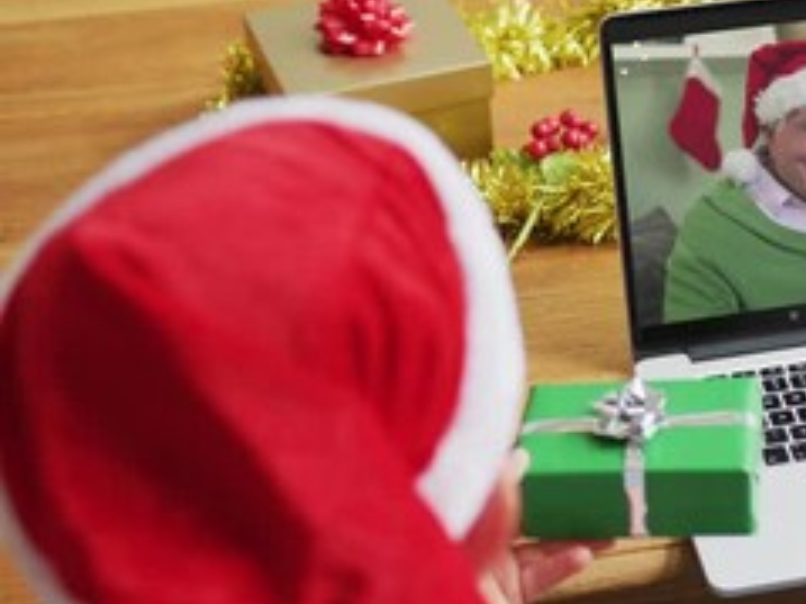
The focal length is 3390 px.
Query: Would the small gift box seen at (392, 75) be more than 4.4 m from the camera in this shot?
Result: no
Query: Please tell me the depth of the point at (706, 106) as seen from the camera. Answer in a sentence.
Result: The camera is 2.28 m from the point at (706, 106).
Query: Please determine how far apart the small gift box seen at (392, 75) and the point at (642, 470) are. Tell me briefly.
Result: roughly 0.49 m
Query: Give me the range from the camera to the point at (89, 65). Tell me briefly.
Result: Maybe 2.64 m.
Query: What's the depth of the point at (642, 470) in this frame? Tell me briefly.
Result: 2.07 m.
Query: What's the distance to the point at (207, 231) from the camera position? Answer in a sentence.
Result: I'd say 1.62 m.
